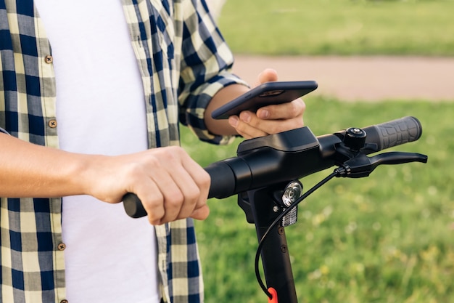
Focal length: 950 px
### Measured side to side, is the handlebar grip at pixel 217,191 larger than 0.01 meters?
yes

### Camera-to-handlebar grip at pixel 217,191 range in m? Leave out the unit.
1.14

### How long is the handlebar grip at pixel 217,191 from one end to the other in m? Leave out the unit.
0.14

